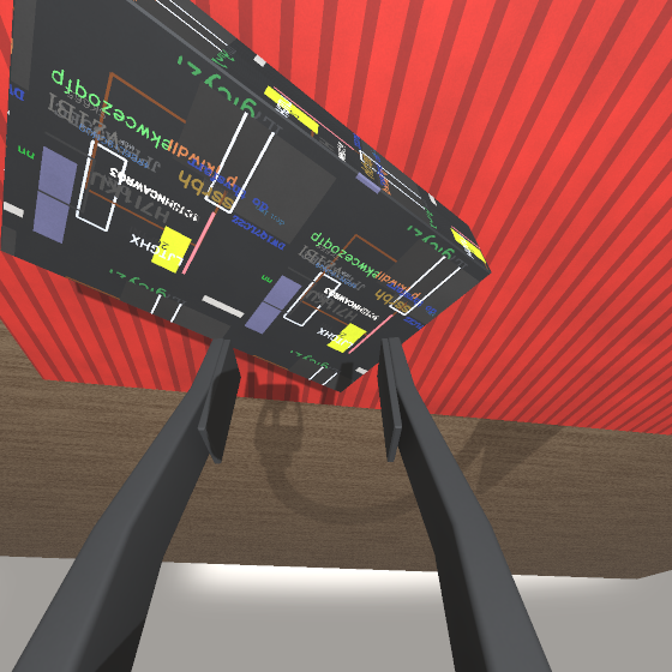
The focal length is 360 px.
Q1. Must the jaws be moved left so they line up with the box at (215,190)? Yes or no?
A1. Yes

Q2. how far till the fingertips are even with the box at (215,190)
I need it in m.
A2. 0.056 meters

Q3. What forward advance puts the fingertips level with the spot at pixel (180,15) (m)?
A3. 0.075 meters

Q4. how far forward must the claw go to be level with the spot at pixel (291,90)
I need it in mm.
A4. 90 millimeters

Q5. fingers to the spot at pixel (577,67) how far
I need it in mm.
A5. 175 millimeters

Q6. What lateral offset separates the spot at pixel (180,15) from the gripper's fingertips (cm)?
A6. 4.3 centimeters left

